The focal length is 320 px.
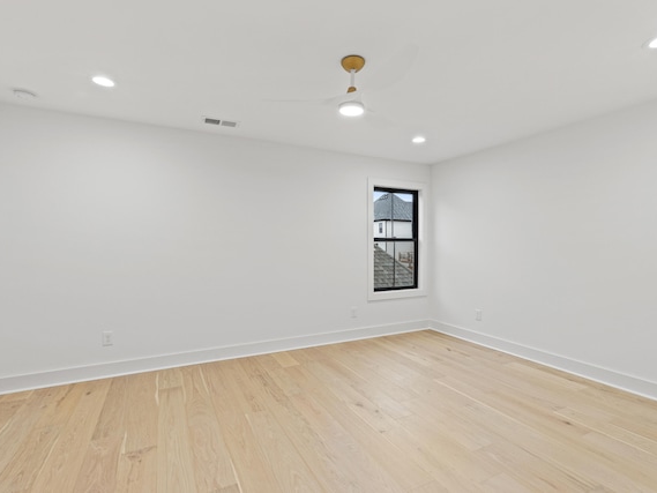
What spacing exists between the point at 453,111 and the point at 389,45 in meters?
1.24

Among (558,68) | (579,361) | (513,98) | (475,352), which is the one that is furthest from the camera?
(475,352)

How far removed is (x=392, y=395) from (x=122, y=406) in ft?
6.88

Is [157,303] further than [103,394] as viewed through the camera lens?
Yes

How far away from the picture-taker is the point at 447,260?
4557 mm

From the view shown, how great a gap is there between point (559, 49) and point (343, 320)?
10.8 feet

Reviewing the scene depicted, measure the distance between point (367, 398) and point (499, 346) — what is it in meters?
2.09

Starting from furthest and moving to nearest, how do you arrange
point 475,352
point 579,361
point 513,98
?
point 475,352
point 579,361
point 513,98

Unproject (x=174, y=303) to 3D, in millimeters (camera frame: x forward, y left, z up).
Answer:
(3252, 1562, -575)

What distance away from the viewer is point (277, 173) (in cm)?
374

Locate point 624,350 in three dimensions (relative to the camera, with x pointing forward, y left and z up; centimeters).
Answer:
(279, -255, -90)

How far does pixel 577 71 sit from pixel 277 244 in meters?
3.00

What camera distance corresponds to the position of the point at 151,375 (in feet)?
9.91

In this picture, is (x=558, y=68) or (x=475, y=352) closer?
(x=558, y=68)

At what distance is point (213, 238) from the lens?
3426 mm

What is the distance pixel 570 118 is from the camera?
3.01 metres

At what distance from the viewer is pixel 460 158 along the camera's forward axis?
4.37m

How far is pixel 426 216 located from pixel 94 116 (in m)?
4.14

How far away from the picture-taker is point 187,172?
131 inches

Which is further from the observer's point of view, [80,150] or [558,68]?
[80,150]

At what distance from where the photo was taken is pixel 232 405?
97.0 inches

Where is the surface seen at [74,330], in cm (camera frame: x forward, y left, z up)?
(288, 229, -76)

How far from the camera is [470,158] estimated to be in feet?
13.8
